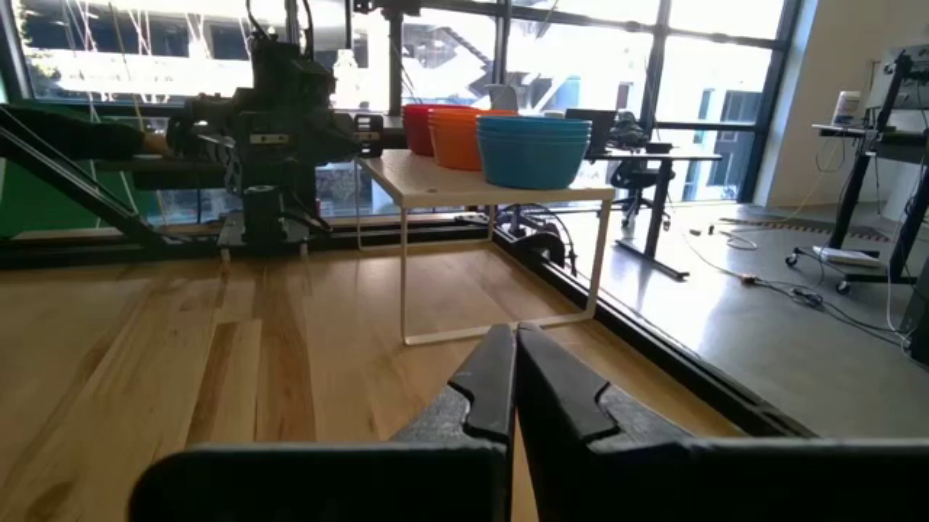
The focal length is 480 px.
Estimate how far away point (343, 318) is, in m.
0.53
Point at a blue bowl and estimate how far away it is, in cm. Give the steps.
Pixel: (524, 164)
Opposite edges: (481, 162), (579, 165)
Span in pixels = √((579 - 481)² + (165 - 162)²) = 98 px
Real span ≈ 9.9 cm
Distance from the camera = focal length · real span / span in pixels = 480 · 9.9 / 98 = 48.5 cm
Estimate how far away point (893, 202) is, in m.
3.99
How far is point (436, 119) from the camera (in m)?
0.57
